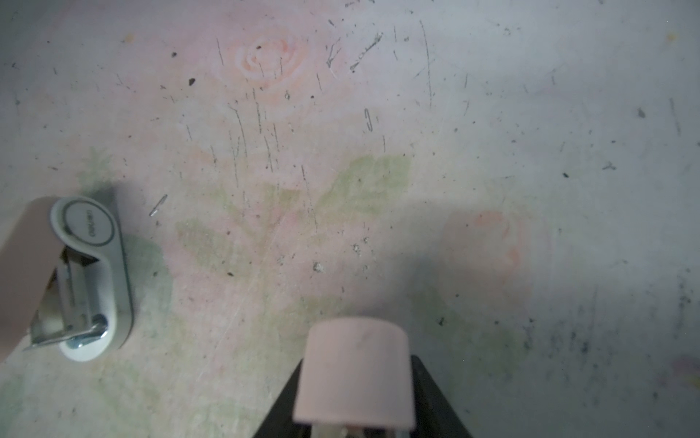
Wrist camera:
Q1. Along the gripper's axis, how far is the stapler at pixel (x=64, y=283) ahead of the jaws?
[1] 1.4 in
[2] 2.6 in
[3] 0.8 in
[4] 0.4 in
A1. [3] 0.8 in

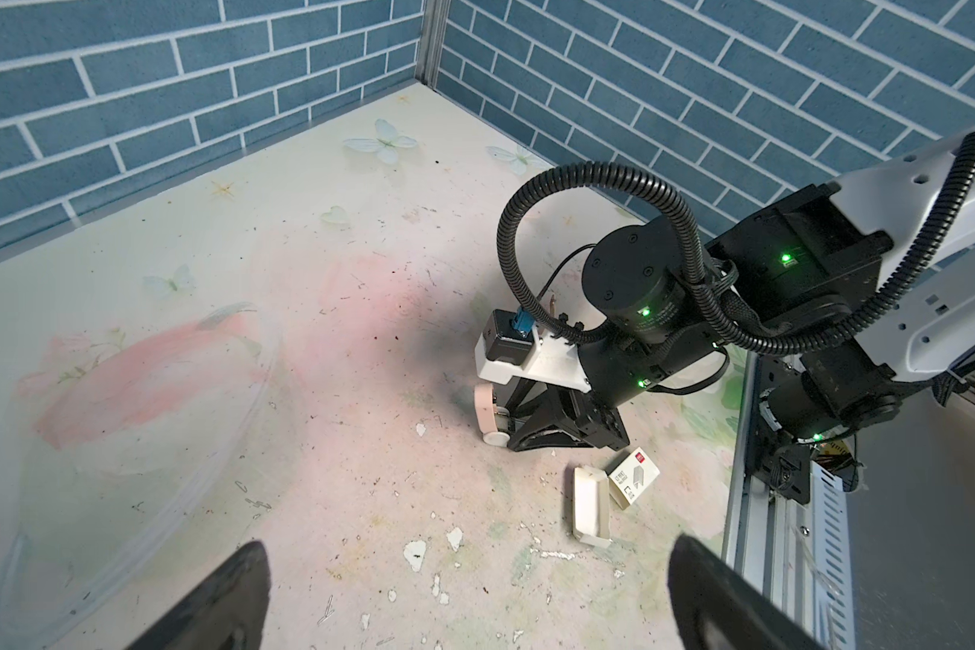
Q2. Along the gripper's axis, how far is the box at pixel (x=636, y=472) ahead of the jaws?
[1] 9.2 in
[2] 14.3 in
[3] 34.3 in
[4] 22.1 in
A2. [1] 9.2 in

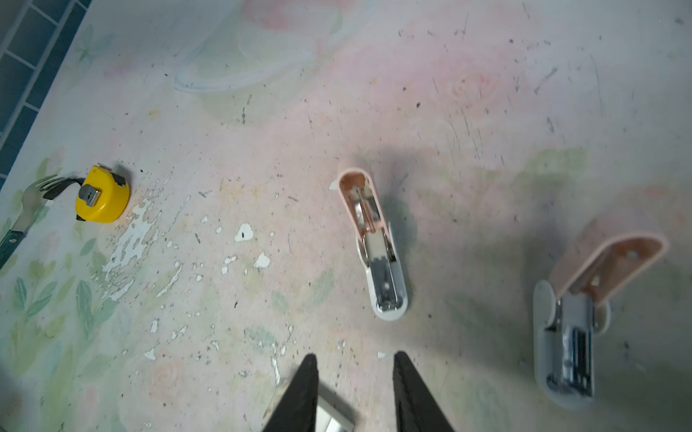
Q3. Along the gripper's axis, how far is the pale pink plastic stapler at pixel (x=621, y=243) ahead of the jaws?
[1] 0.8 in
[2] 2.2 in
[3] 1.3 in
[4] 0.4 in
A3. [3] 1.3 in

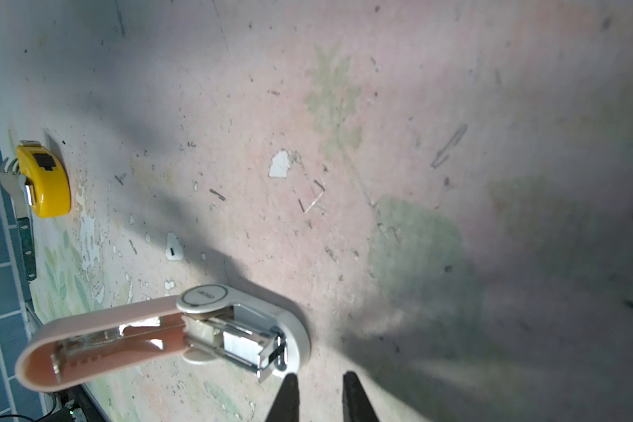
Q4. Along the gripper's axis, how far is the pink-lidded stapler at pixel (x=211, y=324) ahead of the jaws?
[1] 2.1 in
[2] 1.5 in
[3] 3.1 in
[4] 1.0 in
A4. [4] 1.0 in

